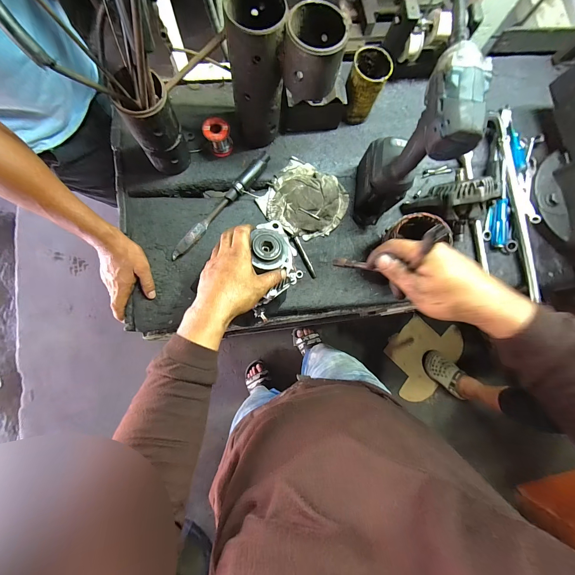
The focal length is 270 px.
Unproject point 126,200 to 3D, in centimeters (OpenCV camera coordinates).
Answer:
(-32.2, -17.5, 53.2)

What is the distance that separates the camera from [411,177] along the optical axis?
46.2cm

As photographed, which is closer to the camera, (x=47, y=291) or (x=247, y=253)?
(x=247, y=253)

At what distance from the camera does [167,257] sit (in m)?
0.538

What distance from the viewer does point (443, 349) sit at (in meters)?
1.290

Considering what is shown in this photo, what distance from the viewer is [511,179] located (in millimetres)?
555

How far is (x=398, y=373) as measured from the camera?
4.227ft

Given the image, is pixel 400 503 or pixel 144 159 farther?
pixel 144 159

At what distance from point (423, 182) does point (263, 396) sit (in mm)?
595

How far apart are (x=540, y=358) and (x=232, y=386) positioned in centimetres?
115.1

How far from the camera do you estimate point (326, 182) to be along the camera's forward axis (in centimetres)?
55.8

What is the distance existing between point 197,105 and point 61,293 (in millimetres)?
1122

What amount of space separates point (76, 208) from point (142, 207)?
0.123 m

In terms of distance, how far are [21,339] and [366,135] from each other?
5.069 ft

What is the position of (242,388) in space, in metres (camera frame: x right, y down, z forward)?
(-0.206, 0.462, 1.217)

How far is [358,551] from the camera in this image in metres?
0.183

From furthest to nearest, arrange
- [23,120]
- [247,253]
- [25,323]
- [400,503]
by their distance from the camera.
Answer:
[25,323] > [23,120] > [247,253] > [400,503]

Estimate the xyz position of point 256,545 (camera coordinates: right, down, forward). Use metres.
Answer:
(-0.023, 0.190, 0.196)

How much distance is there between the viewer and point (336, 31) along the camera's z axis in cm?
39.9

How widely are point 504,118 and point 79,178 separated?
39.11 inches

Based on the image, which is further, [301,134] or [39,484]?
[39,484]

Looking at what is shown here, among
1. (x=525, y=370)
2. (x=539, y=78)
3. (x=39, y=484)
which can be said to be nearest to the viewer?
(x=525, y=370)

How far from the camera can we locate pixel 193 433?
0.316m
